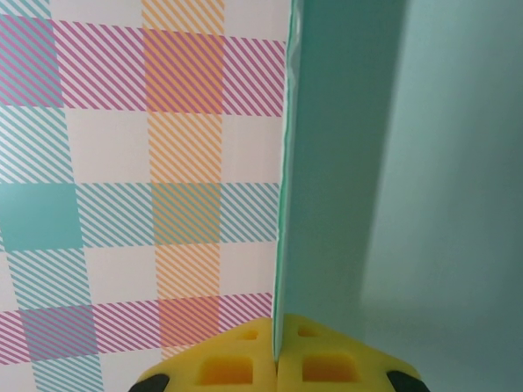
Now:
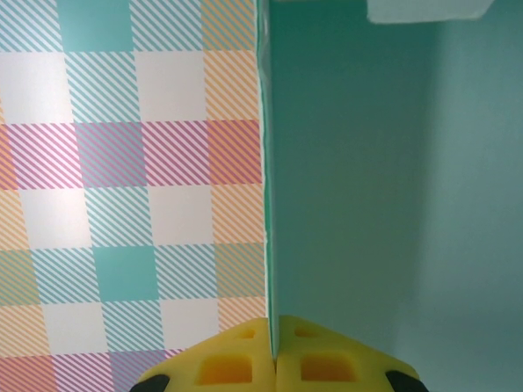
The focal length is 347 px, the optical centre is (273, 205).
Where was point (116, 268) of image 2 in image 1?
[25, 210]
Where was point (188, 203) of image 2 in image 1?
[119, 132]
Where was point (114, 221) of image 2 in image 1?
[20, 151]
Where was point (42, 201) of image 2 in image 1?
out of view
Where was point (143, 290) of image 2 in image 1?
[63, 237]
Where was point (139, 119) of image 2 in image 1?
[49, 16]
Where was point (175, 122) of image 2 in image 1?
[100, 26]
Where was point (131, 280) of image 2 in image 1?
[46, 225]
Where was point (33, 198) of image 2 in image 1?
out of view
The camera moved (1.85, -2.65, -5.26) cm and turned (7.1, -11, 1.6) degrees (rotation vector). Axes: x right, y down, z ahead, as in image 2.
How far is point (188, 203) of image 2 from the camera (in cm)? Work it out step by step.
Same point in image 1: (119, 132)
Lens distortion: small
Without the rotation = (119, 132) rotated by (-7.1, 11, -1.6) degrees = (194, 182)
Parallax in y = 182 - 203 = -21 px
Pixels from centre = 182 - 205 = -23 px
Depth = (focal length · move down - pixels from centre · move ahead) / parallax = (347 · (-2.65) - (-23) · (-5.26)) / (-21) = (-919.55 - 120.98) / (-21) = -1040.53 / (-21) = 49.5 cm
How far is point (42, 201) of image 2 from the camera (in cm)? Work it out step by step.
Same point in image 1: out of view, so can't triangulate
Estimated depth ≈ 48.0 cm
